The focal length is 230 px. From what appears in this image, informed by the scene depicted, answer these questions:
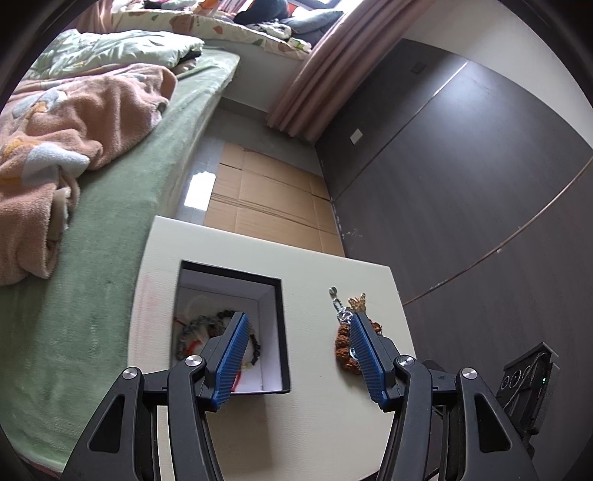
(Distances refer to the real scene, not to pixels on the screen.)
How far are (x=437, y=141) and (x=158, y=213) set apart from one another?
3.260 feet

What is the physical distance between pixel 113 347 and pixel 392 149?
120.0 cm

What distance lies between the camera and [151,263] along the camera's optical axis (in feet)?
0.725

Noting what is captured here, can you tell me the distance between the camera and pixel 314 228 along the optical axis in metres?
1.131

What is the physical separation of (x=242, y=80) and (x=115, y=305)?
162.6cm

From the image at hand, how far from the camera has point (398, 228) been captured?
87.7 centimetres

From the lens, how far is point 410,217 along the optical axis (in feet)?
2.725

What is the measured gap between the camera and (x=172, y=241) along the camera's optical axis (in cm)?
24.9

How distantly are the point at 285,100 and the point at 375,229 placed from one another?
3.364 ft

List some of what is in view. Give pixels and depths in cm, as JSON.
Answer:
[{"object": "open black box", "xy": [282, 333], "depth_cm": 20.9}, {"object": "white table", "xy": [315, 426], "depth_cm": 21.7}]

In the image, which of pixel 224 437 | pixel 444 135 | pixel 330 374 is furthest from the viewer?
pixel 444 135

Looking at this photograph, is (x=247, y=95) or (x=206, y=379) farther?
(x=247, y=95)

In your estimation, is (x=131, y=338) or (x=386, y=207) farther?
(x=386, y=207)

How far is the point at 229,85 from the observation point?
1199 millimetres

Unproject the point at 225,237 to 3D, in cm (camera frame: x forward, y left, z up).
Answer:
(29.6, 9.7, 2.6)

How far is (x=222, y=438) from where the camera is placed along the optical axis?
0.163m

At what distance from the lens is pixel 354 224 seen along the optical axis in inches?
44.47

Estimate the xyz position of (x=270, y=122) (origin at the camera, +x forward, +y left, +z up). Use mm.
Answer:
(1378, 196, 934)
